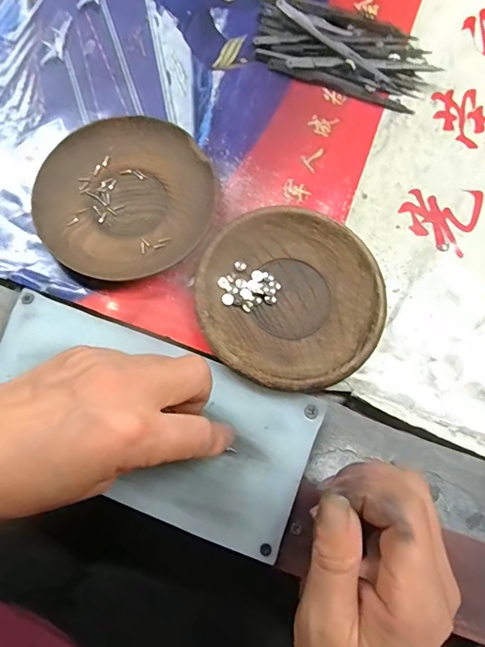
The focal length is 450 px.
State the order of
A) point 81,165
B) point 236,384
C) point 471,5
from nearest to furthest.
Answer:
1. point 236,384
2. point 81,165
3. point 471,5

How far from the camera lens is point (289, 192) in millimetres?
304

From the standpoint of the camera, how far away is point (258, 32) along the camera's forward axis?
33.1 centimetres

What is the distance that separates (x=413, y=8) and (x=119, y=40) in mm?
223

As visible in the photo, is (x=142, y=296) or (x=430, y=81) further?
(x=430, y=81)

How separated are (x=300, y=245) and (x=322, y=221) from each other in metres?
0.020

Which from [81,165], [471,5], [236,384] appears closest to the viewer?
[236,384]

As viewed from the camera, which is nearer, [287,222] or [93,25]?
[287,222]

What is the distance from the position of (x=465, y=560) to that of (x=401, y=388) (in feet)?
0.322

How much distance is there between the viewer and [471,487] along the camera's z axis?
0.259 meters

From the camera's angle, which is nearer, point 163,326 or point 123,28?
point 163,326

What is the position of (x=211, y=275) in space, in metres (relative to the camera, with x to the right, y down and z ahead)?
(-0.019, -0.029, 0.276)

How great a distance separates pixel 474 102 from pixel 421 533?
291mm

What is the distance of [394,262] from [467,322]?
0.192 feet

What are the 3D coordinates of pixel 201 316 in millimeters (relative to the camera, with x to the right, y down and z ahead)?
(-24, -4, 265)

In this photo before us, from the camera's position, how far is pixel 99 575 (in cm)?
38.5

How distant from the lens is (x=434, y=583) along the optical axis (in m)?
0.181

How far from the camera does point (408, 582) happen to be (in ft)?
0.588

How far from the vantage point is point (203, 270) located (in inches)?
10.79

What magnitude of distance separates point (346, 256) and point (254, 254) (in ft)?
0.192

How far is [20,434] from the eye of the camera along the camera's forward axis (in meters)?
0.188

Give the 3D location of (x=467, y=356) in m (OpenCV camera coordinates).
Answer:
(0.139, 0.021, 0.276)

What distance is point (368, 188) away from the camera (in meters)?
0.303
